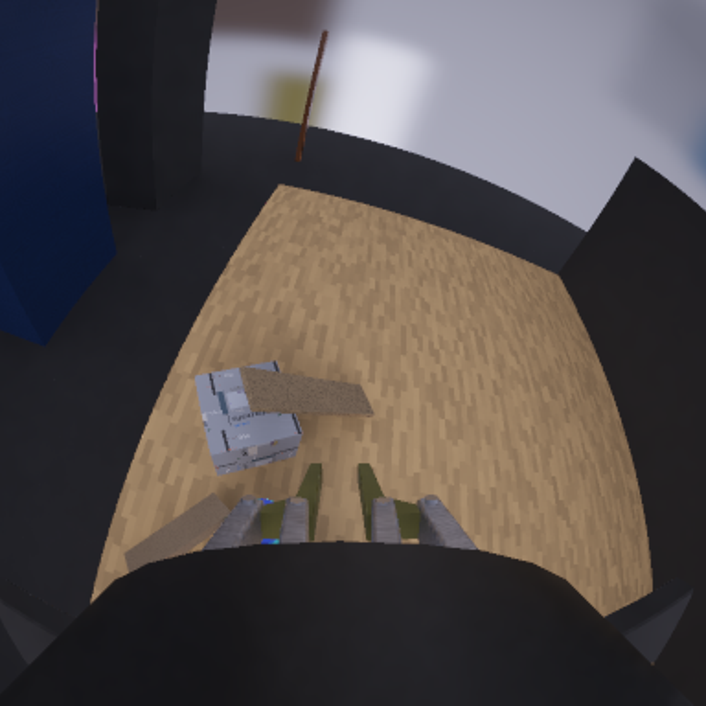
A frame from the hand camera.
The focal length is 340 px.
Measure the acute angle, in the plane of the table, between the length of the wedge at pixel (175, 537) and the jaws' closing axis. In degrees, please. 45°
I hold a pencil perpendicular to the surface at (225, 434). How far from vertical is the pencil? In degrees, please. 0°
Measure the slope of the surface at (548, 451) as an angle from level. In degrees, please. 0°
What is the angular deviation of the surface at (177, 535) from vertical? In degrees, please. 45°
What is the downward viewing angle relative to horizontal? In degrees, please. 49°
